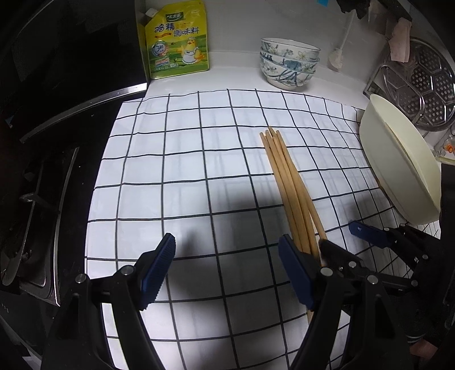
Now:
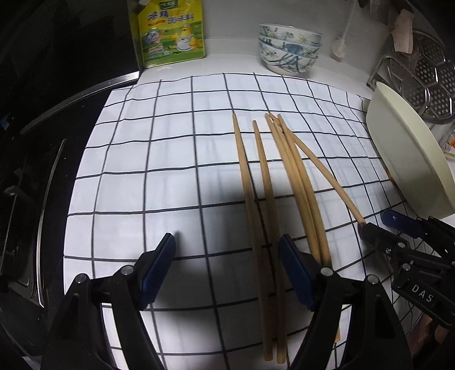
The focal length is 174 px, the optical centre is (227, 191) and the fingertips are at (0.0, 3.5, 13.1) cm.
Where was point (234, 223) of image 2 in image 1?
[240, 228]
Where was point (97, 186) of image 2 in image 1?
[118, 195]
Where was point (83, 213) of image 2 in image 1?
[105, 219]
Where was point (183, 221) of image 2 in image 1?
[196, 226]
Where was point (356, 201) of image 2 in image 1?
[345, 208]
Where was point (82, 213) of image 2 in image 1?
[105, 219]
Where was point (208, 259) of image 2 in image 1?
[217, 257]
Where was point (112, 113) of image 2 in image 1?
[125, 126]
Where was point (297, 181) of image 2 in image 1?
[292, 191]
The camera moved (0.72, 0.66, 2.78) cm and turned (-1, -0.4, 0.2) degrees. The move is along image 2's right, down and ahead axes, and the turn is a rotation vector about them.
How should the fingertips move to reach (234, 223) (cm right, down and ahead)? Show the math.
Same point in image 1: (240, 228)
Lens distortion: small
With the camera's turn undone = (240, 228) rotated by (1, 0.4, -0.2) degrees = (241, 225)
Disparity in x = 241 − 234 = 7 px, too small to triangulate
Depth ≈ 13.3 cm
Right of the camera = (x − centre x) × depth ÷ focal length = (234 − 227) × 13.3 ÷ 174 = 0.5 cm
Down from the camera = (y − centre y) × depth ÷ focal length = (223 − 191) × 13.3 ÷ 174 = 2.4 cm
From the fingertips = (right, down, depth) − fingertips = (0.5, 2.4, 13.3) − (0.0, 3.5, 13.1) = (0.5, -1.1, 0.2) cm
Would the fingertips close on that exact spot? yes
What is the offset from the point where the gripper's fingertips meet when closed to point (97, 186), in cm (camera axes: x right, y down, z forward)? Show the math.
Same point in image 1: (118, 195)
Lens distortion: too large to triangulate
Depth ≈ 12.8 cm
Right of the camera ≈ -12.0 cm
Down from the camera ≈ -0.4 cm
From the fingertips = (right, down, depth) − fingertips = (-12.0, -0.4, 12.8) − (0.0, 3.5, 13.1) = (-12.0, -3.9, -0.3) cm
Would the fingertips close on that exact spot? no
